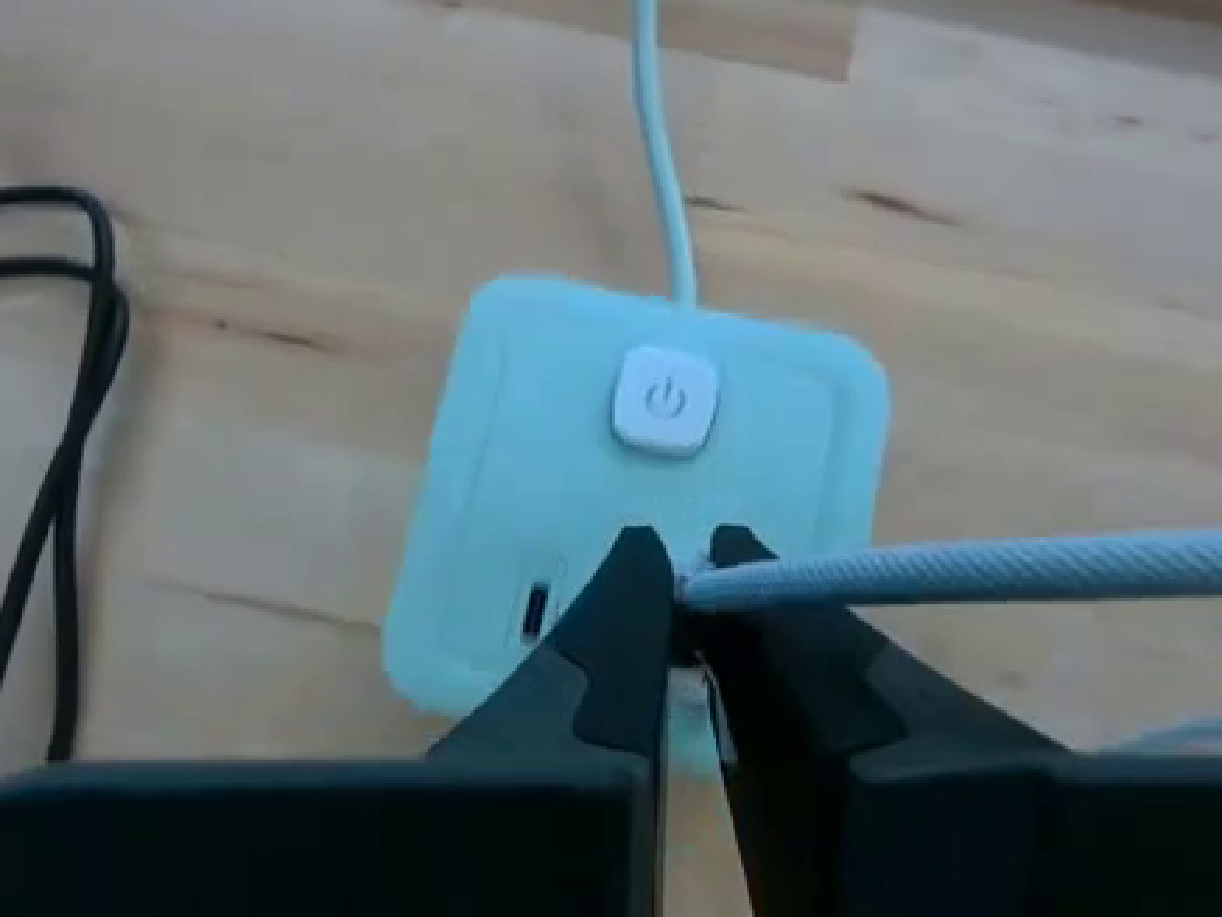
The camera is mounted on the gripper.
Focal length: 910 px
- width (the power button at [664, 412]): 14 mm
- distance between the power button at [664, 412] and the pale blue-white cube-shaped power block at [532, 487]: 22 mm
